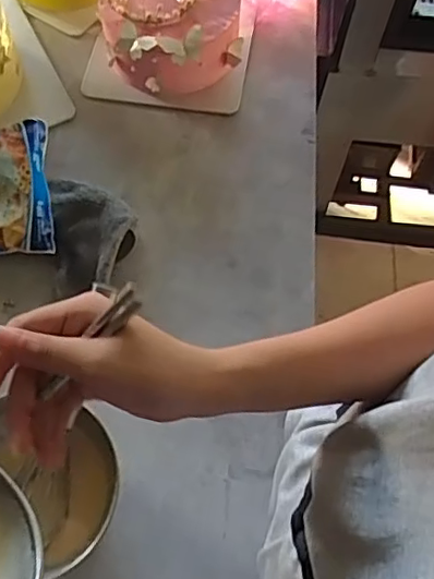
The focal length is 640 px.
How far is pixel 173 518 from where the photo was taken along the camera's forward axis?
617 mm

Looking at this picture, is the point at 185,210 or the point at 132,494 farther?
the point at 185,210

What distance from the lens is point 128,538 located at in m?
0.607

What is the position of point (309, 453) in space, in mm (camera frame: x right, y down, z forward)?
(63, 113, 456)

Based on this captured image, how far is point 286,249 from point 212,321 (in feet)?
0.439

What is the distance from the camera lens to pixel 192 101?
0.810m

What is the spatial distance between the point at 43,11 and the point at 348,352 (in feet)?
2.402

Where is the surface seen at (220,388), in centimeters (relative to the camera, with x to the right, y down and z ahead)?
(0.2, 5.2, 34.2)

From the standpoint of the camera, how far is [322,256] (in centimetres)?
147.4

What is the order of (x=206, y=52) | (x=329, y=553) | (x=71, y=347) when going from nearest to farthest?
(x=71, y=347) < (x=329, y=553) < (x=206, y=52)

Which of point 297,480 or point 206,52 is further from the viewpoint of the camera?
point 206,52

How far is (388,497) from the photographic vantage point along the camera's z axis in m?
0.336

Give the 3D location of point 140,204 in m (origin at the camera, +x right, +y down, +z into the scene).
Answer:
(-0.091, -0.101, 0.748)

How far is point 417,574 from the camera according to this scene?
0.997ft

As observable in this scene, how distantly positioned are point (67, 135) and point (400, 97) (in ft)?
1.849

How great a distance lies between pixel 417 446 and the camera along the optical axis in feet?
1.052

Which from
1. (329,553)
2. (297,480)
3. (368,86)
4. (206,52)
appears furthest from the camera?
(368,86)

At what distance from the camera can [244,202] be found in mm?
783

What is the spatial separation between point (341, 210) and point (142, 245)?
79.0cm

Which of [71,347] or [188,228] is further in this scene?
[188,228]

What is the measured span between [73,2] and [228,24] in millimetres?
256

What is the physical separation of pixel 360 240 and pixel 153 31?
79.6 centimetres

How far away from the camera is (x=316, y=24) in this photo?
2.984 feet
